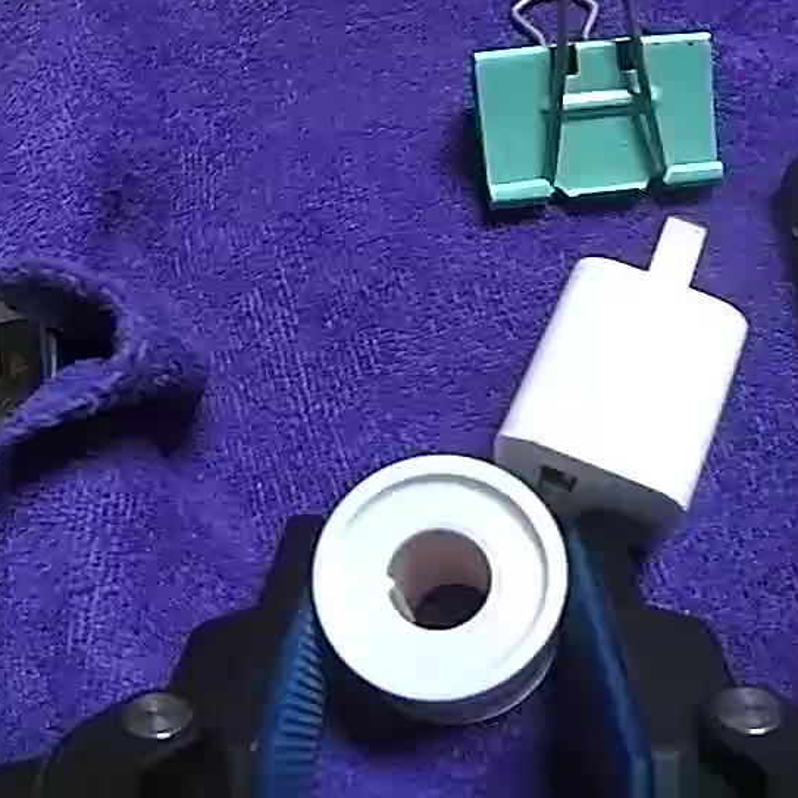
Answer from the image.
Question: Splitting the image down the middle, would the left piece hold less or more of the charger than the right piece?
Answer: Less.

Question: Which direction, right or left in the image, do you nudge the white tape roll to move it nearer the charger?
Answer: Right.

